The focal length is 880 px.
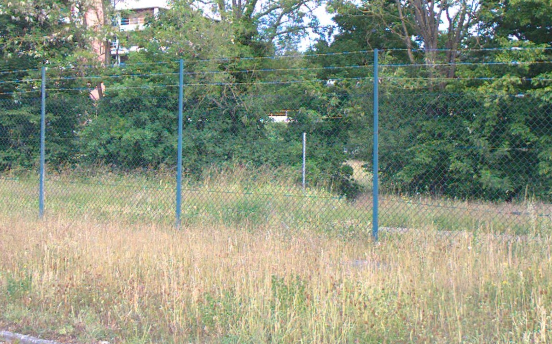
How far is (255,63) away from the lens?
27642mm

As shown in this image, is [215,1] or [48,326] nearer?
[48,326]

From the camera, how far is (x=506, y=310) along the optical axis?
6421 mm

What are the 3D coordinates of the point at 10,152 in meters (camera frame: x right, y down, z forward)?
(-10.29, -0.70, 33.72)

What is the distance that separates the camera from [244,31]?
28755 mm

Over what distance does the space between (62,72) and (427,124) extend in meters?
13.0

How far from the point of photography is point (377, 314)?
5817mm

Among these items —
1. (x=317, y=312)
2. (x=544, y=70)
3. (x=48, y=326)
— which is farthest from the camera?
(x=544, y=70)

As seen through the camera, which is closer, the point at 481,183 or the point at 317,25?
the point at 481,183

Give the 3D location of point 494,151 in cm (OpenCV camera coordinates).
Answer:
(544, -50, 2244)

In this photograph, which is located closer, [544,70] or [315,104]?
[544,70]

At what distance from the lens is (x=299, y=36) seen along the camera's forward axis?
29.6 meters

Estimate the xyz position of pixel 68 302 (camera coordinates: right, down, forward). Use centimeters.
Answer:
(-164, 98, 694)

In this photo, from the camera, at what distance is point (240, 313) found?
6.19 meters

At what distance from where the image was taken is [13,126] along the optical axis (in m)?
32.8

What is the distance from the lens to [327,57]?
27.9 m

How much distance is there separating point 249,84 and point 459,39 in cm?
707

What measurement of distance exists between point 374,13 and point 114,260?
55.7 ft

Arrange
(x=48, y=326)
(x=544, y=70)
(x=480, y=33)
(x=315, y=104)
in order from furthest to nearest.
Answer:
(x=315, y=104) > (x=480, y=33) > (x=544, y=70) > (x=48, y=326)

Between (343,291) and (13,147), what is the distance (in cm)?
3063

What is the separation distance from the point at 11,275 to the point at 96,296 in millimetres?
1212

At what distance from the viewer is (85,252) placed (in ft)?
27.8

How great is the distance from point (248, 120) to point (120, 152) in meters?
4.37
